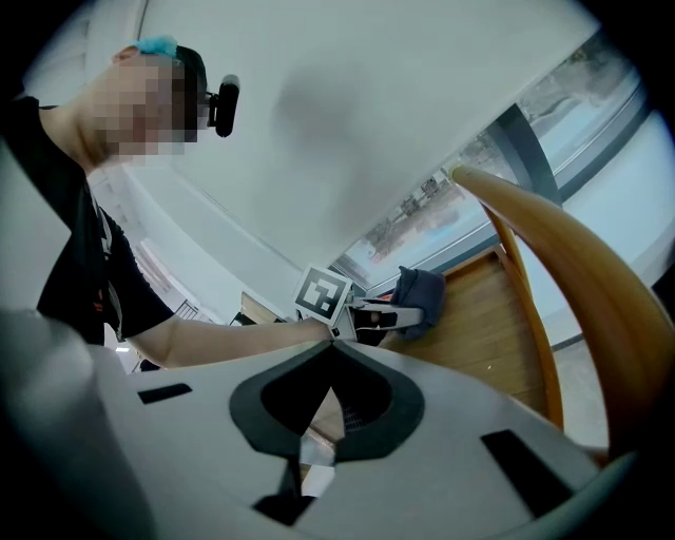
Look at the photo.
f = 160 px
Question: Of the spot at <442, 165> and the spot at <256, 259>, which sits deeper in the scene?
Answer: Comparing the spot at <442, 165> with the spot at <256, 259>, the object at greater depth is the spot at <256, 259>.

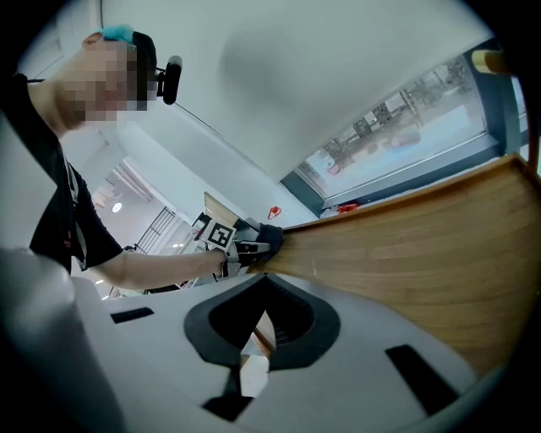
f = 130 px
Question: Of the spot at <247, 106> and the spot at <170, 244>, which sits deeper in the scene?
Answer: Comparing the spot at <247, 106> with the spot at <170, 244>, the object at greater depth is the spot at <170, 244>.

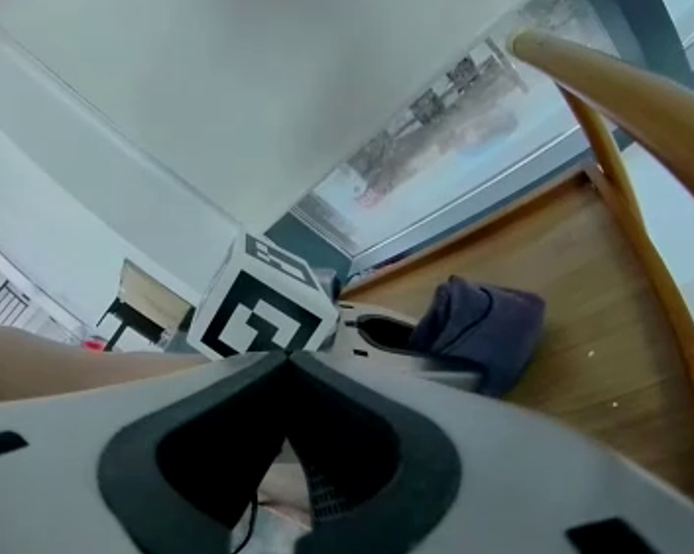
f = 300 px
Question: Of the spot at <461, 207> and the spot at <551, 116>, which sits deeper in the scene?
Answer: Comparing the spot at <461, 207> with the spot at <551, 116>, the object at greater depth is the spot at <461, 207>.

